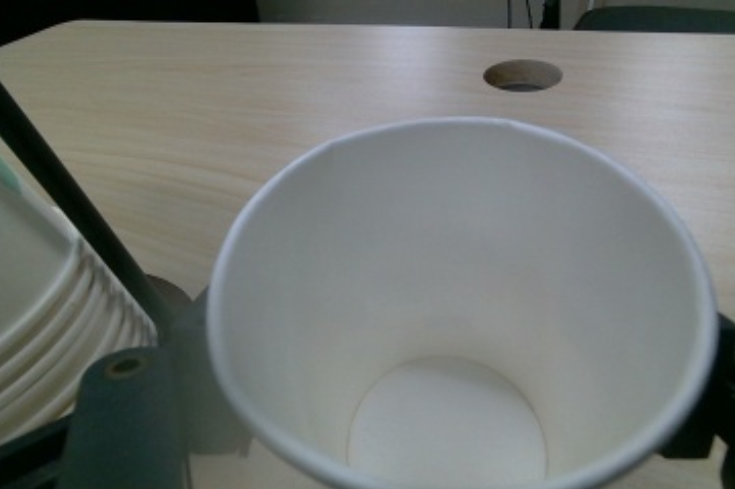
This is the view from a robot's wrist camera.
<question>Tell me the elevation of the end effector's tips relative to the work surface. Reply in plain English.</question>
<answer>The tips are 0.045 m up.</answer>
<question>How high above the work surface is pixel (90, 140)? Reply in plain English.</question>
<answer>It's 0.000 m up.</answer>
